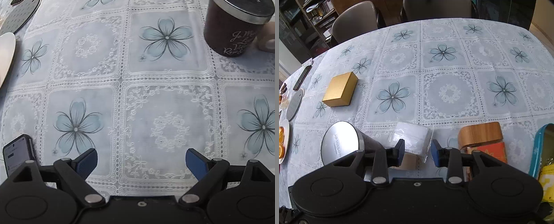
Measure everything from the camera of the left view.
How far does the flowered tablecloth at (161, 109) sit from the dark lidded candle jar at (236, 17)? 13.9 cm.
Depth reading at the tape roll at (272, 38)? 15.8 cm.
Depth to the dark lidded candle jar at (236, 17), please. 12.6 cm.
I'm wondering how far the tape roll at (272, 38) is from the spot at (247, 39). 5.9 cm.
